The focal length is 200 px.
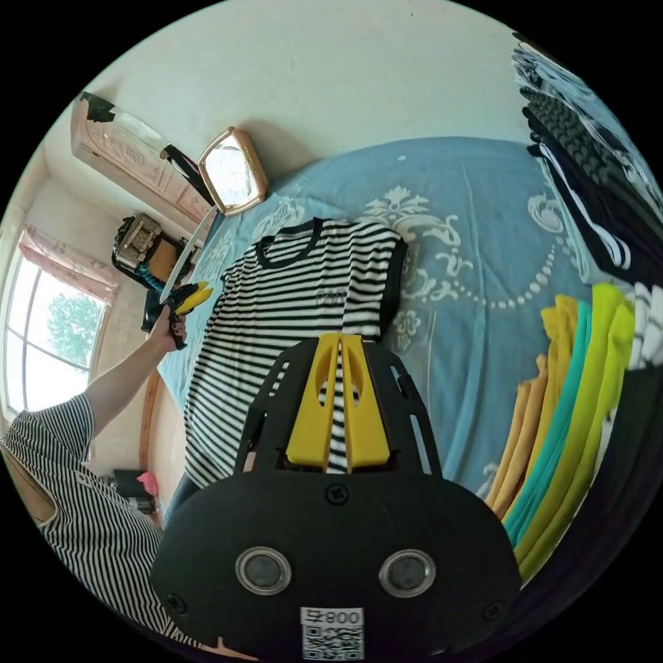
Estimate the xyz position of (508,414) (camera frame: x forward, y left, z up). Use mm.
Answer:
(165, -208, -95)

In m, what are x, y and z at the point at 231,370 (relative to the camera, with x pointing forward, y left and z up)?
(0.441, 0.241, -0.092)

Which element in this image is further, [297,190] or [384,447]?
[297,190]

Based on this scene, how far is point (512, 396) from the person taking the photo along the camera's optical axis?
16.9 cm

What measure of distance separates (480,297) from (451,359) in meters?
0.099

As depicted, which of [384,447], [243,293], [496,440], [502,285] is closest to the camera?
[384,447]

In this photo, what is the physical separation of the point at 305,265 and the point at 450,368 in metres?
0.347

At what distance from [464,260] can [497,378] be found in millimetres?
180

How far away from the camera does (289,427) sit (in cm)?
6.6

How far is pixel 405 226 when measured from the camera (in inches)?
13.07

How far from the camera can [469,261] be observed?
252 millimetres

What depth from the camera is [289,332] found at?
0.383 meters

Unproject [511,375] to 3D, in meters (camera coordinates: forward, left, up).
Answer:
(0.178, -0.218, -0.051)

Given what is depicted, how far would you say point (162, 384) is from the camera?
234.0cm

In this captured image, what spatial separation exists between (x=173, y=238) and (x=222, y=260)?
200.6 cm

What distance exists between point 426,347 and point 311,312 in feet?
0.693

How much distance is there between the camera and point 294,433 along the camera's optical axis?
65mm

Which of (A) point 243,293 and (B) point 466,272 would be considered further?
(A) point 243,293

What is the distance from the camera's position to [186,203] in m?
1.321

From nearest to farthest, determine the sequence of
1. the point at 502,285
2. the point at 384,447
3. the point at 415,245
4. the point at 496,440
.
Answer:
the point at 384,447 < the point at 496,440 < the point at 502,285 < the point at 415,245

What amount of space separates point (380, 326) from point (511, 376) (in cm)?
19.2

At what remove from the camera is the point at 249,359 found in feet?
1.372

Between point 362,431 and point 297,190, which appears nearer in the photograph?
point 362,431
